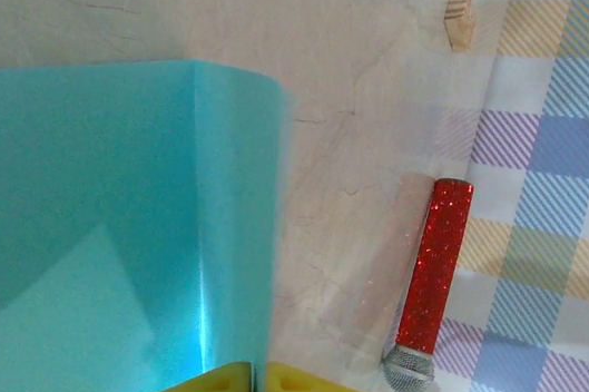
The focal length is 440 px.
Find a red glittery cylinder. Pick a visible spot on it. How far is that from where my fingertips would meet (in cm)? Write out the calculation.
Where the fingertips would meet: pixel (254, 385), depth ≈ 9.3 cm
Red glittery cylinder: pixel (447, 221), depth ≈ 46.0 cm
Forward = object depth − fingertip depth = 46.0 − 9.3 = 36.7 cm
Right of the fingertips ≈ 20.6 cm
Down from the fingertips ≈ -3.4 cm
Distance = √(forward² + right² + down²) = √(36.7² + 20.6² + (-3.4)²) = 42.2 cm
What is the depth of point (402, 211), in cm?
39.2
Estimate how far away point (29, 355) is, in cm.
11.2
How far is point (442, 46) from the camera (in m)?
0.385
